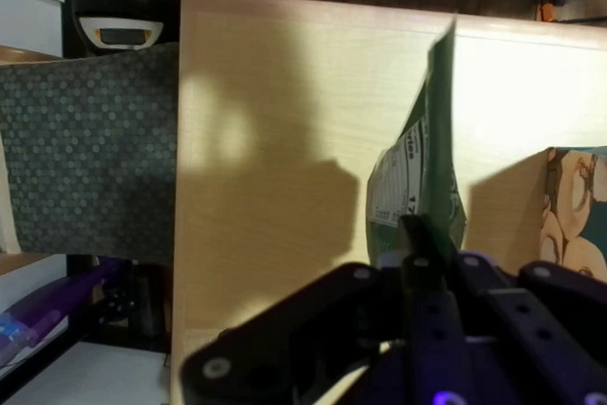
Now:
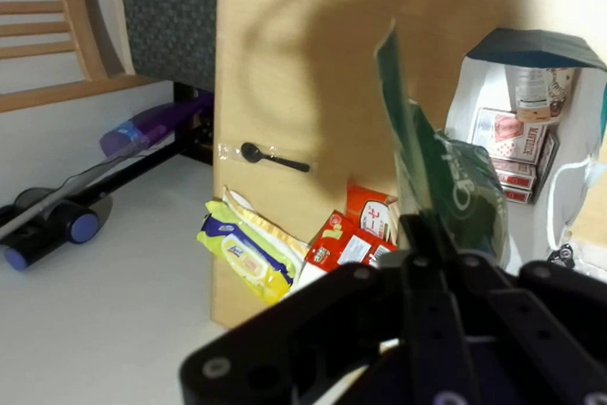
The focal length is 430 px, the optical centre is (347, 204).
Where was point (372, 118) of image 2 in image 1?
hidden
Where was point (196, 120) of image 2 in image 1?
[96, 293]
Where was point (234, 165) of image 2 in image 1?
hidden
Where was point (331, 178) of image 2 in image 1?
hidden
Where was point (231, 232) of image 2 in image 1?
out of view
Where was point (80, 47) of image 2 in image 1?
out of view
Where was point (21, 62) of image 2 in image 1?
out of view
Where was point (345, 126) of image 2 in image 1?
hidden
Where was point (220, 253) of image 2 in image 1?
out of view
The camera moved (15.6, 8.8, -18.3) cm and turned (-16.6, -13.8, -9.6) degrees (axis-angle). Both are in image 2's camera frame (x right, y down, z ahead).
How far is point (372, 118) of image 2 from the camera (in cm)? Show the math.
Match in image 1: hidden, so can't triangulate
Estimated depth ≈ 67.6 cm
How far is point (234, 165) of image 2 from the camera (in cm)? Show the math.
Match in image 1: hidden, so can't triangulate
Estimated depth ≈ 80.9 cm
